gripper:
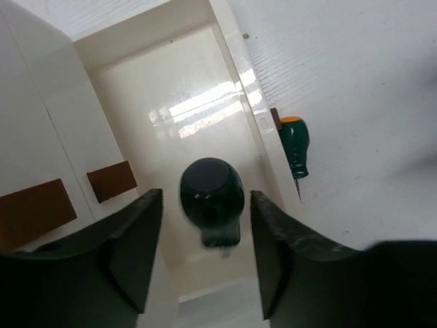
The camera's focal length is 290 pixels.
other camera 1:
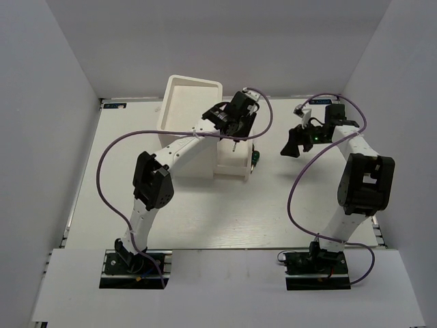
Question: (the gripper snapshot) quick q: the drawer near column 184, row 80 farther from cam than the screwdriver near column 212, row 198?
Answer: Yes.

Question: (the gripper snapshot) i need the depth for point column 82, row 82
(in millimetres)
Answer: 217

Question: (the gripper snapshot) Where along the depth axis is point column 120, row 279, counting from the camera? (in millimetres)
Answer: 89

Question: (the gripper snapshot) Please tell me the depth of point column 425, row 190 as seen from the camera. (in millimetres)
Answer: 300

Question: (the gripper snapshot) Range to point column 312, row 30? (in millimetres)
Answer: 289

